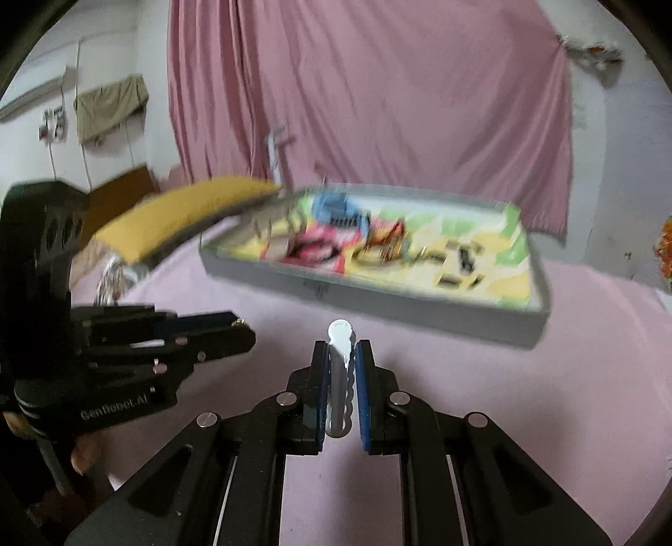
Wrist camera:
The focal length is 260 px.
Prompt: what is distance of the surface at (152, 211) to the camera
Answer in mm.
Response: 599mm

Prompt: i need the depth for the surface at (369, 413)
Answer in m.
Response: 0.073m

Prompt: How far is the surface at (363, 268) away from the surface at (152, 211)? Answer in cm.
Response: 69.5cm

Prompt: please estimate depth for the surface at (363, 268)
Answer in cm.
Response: 25.9cm

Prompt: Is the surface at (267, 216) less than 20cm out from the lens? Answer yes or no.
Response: no

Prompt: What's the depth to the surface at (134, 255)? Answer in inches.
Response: 18.2in

